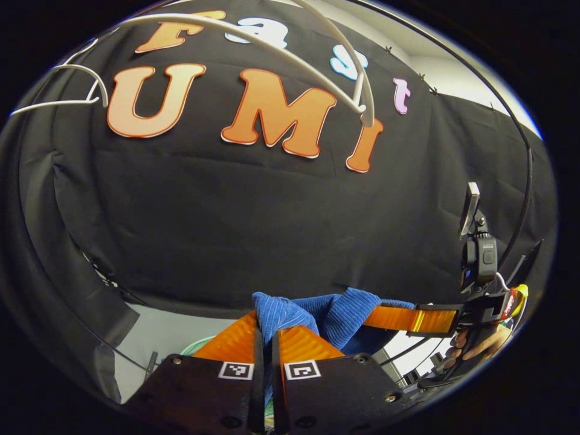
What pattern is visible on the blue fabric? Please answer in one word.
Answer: Stripes
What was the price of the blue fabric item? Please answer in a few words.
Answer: The photo cannot show that.
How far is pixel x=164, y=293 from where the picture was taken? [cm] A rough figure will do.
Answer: 56 centimeters
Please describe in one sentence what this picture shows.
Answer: A fisheye view shows a gripper with orange fingers at a piece of blue fabric, with a second gripper device held by a hand on the right and a black cloth backdrop bearing decorative letters behind them.
